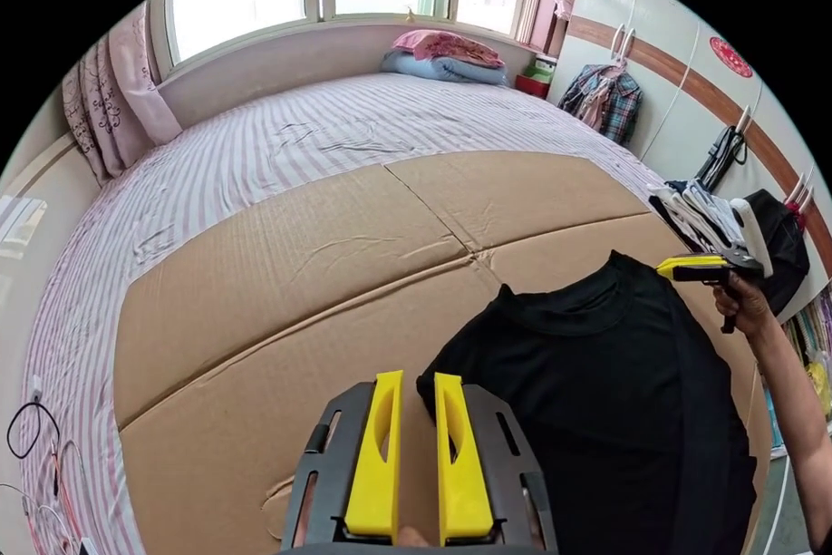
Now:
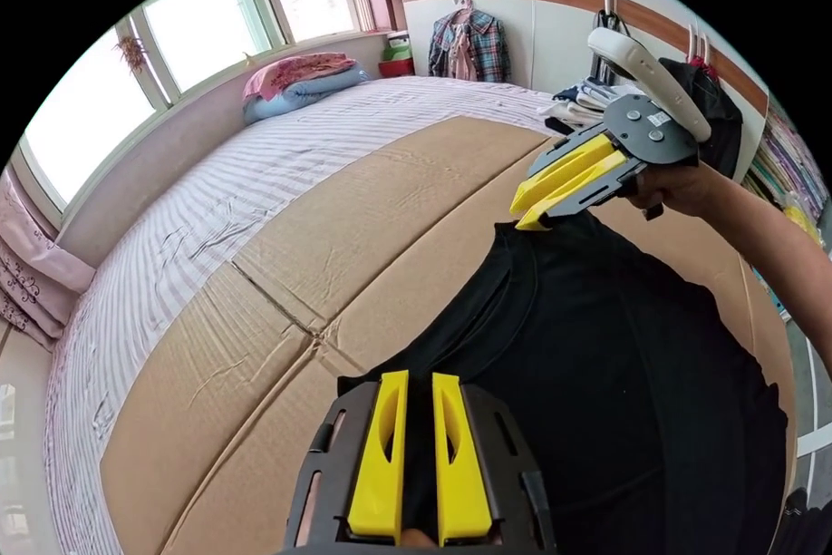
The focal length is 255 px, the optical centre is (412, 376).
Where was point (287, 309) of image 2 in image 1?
[446, 223]
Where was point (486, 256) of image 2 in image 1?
[602, 265]
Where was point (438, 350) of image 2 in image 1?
[566, 306]
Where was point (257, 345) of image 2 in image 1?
[414, 235]
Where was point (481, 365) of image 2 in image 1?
[593, 328]
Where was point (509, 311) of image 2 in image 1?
[612, 306]
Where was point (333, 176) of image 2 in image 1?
[482, 152]
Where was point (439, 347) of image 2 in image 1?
[568, 304]
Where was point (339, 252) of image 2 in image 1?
[496, 207]
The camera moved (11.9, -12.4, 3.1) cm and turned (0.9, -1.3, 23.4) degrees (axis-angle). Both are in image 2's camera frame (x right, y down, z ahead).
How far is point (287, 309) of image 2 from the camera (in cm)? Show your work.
In image 1: (446, 223)
Lens distortion: too large to triangulate
Estimated depth ≈ 27.9 cm
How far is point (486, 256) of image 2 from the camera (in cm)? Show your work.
In image 1: (602, 265)
Lens distortion: too large to triangulate
Estimated depth ≈ 27.2 cm
